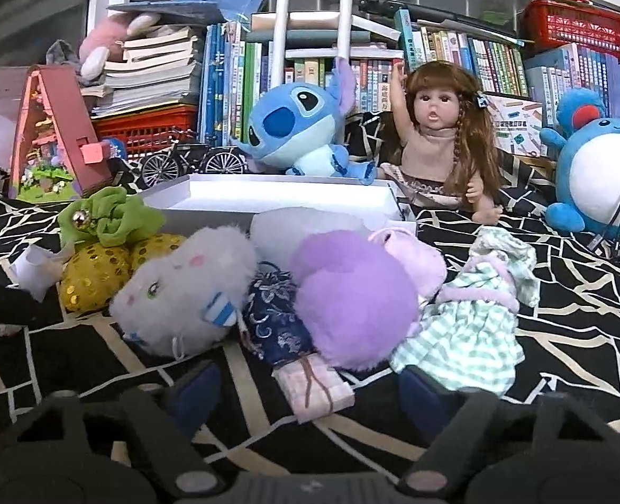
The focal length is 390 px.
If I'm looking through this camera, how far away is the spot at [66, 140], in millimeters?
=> 543 mm
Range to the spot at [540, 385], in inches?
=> 6.8 in
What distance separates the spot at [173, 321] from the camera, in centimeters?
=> 17.6 cm
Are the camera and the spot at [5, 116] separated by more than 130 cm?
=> Nope
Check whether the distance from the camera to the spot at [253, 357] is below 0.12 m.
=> Nope
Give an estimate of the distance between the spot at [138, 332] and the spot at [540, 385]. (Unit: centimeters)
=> 20.8 cm
